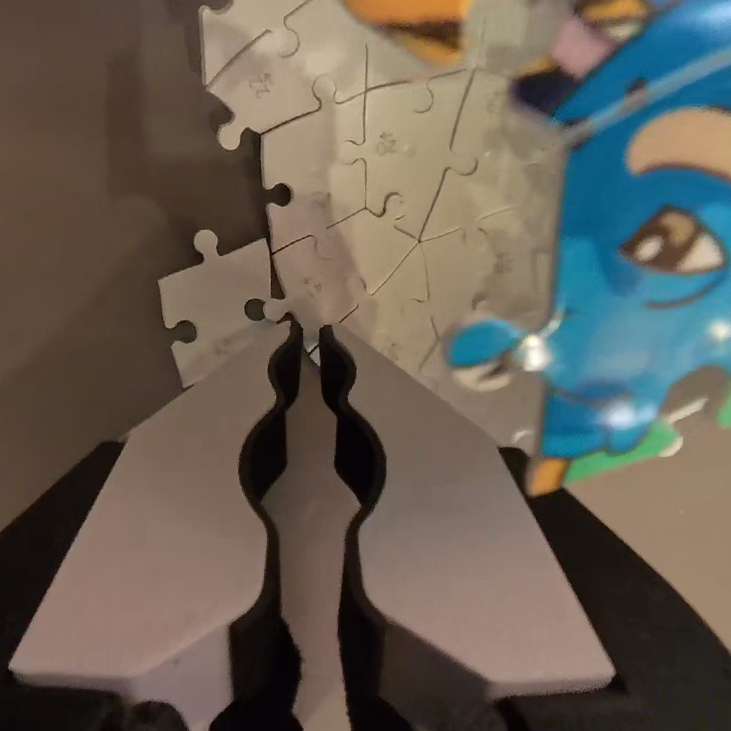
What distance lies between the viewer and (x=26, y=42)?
0.138 metres

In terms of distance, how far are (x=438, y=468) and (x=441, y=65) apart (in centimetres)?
5.8

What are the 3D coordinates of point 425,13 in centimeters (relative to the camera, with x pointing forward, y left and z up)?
(4.0, -0.3, 2.2)

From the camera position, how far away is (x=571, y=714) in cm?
6.2

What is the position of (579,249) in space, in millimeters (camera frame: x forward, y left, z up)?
(42, -14, 7)

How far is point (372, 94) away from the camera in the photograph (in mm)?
133

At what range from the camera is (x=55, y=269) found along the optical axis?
5.41 inches

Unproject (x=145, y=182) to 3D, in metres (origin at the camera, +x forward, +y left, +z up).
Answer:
(0.145, 0.053, 0.043)

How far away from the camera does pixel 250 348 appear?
118 mm

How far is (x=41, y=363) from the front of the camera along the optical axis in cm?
13.5

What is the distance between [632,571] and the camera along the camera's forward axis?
0.256 ft

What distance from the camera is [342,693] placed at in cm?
15.6

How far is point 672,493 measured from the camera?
19.3cm
